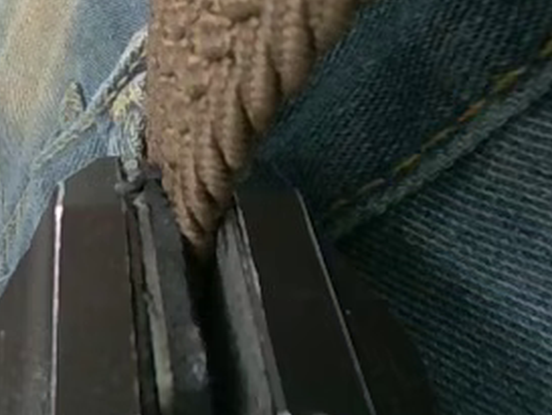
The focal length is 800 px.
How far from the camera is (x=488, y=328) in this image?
90 millimetres

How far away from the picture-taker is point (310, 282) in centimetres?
7.0

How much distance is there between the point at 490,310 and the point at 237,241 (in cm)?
3.2

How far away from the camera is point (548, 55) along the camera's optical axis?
0.277 feet

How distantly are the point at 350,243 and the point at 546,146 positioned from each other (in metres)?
0.027

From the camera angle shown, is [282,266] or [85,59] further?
[85,59]

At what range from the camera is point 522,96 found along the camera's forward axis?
87mm

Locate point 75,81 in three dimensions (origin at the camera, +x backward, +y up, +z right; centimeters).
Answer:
(-21.7, 3.6, -5.6)

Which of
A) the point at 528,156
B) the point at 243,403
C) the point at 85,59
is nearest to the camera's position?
the point at 243,403

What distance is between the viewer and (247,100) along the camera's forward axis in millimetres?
70

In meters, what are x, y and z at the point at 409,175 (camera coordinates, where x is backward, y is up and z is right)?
(-0.096, 0.004, 0.015)

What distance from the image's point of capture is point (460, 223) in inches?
3.65

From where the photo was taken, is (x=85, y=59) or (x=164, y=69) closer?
(x=164, y=69)

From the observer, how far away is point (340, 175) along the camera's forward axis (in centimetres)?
10.2

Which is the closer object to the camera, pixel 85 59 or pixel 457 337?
pixel 457 337

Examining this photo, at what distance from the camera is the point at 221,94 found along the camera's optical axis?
0.072 meters

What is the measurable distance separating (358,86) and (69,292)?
48 mm

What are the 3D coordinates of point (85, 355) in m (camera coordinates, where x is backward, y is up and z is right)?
(-0.060, -0.011, -0.015)

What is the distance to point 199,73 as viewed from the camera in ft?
0.245

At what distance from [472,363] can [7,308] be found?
5.1cm

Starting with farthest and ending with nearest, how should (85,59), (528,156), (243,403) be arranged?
1. (85,59)
2. (528,156)
3. (243,403)

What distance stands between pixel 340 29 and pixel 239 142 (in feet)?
0.045
